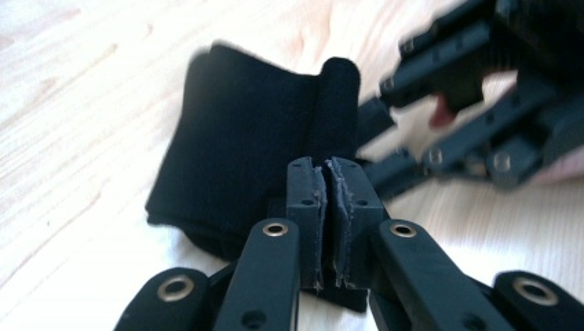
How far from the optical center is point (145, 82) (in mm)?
197

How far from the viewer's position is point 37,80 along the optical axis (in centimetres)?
18.9

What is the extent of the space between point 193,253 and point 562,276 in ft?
0.585

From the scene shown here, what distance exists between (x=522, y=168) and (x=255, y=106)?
0.100m

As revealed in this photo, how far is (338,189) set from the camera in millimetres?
86

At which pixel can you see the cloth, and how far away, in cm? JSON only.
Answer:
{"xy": [241, 151], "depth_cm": 11.0}

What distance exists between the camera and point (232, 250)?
10.7 centimetres

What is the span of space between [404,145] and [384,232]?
129mm

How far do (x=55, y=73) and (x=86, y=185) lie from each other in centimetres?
9.6

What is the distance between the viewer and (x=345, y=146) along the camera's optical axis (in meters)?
0.115

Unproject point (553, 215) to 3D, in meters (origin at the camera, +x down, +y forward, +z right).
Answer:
(0.028, 0.164, 0.145)

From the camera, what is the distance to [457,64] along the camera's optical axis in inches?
5.27

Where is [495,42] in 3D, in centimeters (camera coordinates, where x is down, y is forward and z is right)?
(-5.3, 12.6, 8.7)

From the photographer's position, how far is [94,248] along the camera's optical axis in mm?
134

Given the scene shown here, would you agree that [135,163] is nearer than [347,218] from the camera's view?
No

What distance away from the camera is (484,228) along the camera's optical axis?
0.157 metres

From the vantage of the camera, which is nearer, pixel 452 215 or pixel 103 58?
pixel 452 215

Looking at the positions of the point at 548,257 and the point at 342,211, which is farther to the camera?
the point at 548,257
